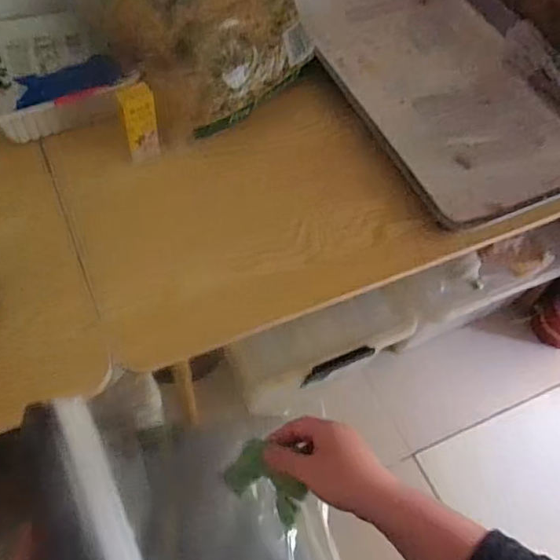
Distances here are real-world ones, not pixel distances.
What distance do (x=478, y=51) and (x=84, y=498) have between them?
3.242 feet

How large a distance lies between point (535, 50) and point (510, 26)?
0.097m

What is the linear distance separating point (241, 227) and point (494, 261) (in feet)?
2.508

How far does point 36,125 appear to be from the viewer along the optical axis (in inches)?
30.70

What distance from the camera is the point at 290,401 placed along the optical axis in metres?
1.140

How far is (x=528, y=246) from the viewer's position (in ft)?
4.245

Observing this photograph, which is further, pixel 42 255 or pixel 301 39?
pixel 301 39

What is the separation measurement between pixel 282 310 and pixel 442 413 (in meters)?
1.166

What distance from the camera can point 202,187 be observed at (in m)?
0.788

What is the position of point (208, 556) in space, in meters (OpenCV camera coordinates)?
(-0.111, 0.410, 0.765)

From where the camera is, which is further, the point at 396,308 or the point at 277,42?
the point at 396,308

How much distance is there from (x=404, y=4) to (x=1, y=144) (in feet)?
2.758

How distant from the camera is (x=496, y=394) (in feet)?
5.673

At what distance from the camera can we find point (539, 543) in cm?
171.7

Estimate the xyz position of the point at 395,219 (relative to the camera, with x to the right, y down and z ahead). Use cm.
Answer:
(16.8, -9.3, 81.5)

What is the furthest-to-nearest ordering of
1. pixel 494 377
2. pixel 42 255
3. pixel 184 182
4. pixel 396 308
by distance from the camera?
pixel 494 377, pixel 396 308, pixel 184 182, pixel 42 255

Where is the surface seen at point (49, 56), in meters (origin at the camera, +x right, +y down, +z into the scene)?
(-0.380, -0.369, 0.803)

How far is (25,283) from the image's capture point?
67.3 cm

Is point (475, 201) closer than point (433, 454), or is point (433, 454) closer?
point (475, 201)

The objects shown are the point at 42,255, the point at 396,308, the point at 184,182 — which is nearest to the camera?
the point at 42,255

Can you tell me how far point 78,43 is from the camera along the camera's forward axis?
805 mm

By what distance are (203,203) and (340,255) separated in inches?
8.71

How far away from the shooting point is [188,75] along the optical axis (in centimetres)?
77.0
